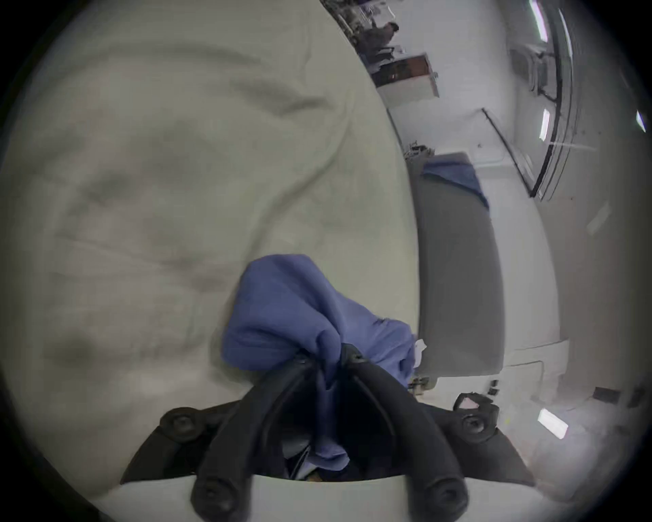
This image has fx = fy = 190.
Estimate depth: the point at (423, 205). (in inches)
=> around 43.8 inches
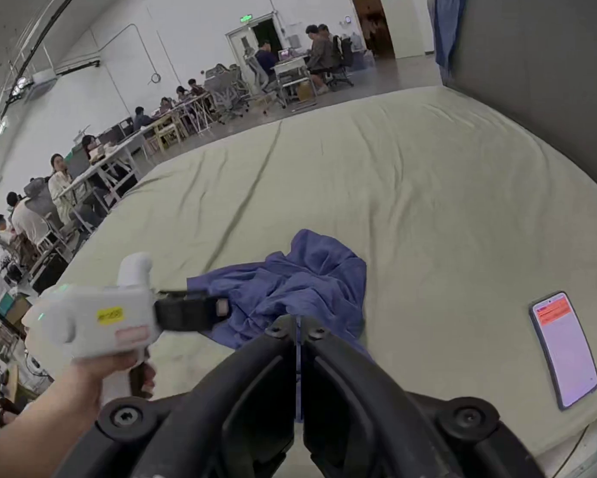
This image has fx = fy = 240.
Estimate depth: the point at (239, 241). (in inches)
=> around 22.2 inches
